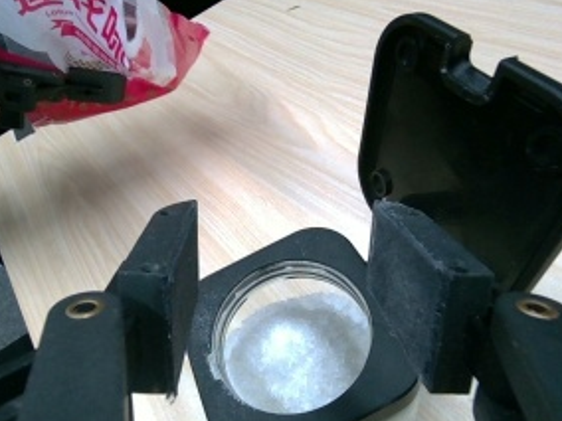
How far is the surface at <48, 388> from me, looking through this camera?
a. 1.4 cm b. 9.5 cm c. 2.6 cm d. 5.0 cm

d

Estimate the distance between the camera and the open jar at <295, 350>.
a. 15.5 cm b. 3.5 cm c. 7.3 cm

a

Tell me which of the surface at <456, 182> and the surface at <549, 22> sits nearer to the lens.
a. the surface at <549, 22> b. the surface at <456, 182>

b

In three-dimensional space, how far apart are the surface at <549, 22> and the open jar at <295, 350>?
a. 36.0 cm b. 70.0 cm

a

